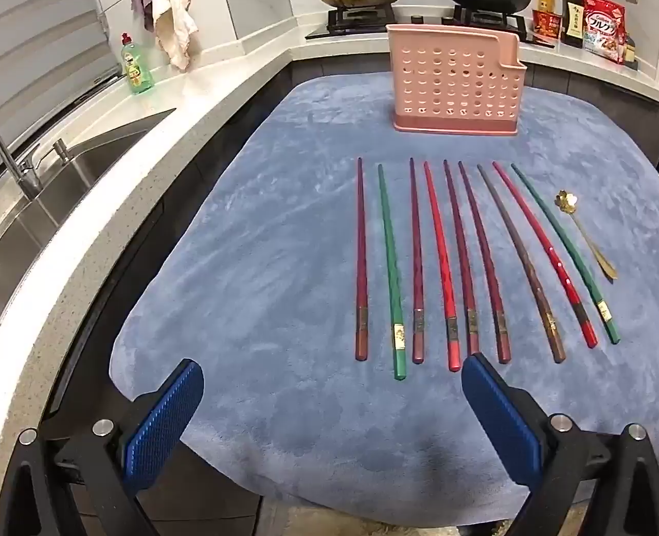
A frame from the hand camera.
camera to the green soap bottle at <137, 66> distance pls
Estimated at 70.9 cm.
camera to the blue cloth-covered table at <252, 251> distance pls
Estimated at 29.1 cm.
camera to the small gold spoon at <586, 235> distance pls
Estimated at 24.3 cm.
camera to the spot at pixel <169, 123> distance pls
Estimated at 43.2 cm.
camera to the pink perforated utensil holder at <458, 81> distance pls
Estimated at 32.5 cm.
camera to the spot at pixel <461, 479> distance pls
Estimated at 14.8 cm.
